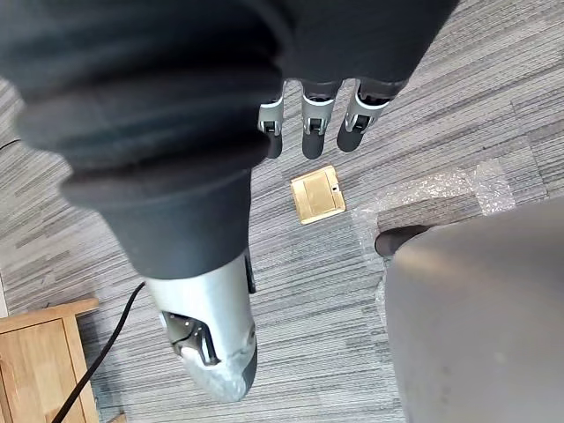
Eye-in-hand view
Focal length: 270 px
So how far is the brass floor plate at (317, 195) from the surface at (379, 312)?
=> 294 millimeters
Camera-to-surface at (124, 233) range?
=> 62 millimeters
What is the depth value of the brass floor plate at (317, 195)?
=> 631 millimeters
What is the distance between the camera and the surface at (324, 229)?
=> 622 millimeters
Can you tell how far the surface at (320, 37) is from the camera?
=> 61 millimeters
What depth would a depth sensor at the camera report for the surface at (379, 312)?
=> 575 millimeters
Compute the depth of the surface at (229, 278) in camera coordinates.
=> 75 millimeters
